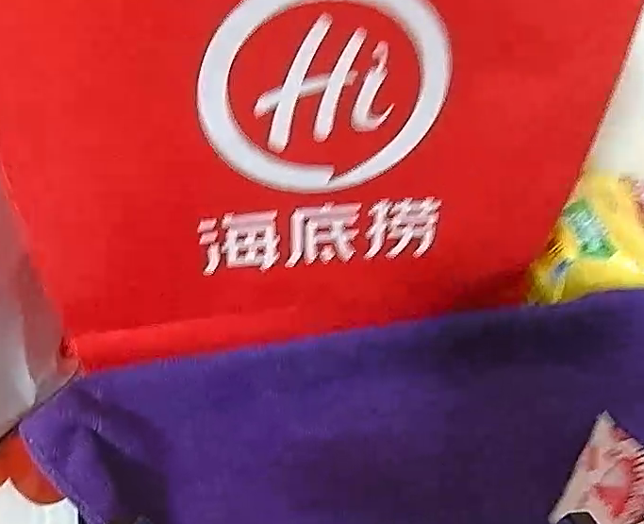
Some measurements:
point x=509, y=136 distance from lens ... 21 cm.
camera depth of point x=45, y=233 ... 20 cm.
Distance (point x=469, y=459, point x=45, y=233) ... 20 cm.
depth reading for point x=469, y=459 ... 25 cm.
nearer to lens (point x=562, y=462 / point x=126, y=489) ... Point x=126, y=489.
